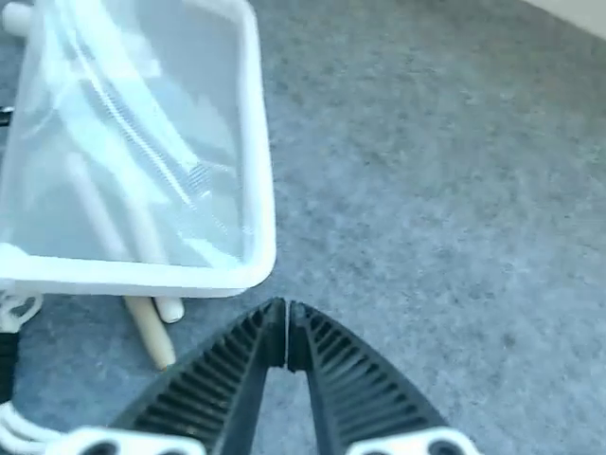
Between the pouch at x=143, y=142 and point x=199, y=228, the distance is 6.2 centimetres.
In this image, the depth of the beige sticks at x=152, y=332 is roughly 20.4 centimetres.
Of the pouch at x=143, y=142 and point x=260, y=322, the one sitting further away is the pouch at x=143, y=142.
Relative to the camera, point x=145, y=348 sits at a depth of 20.7 centimetres.
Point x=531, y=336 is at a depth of 25.3 centimetres.
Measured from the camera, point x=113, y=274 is 18.1 centimetres away.
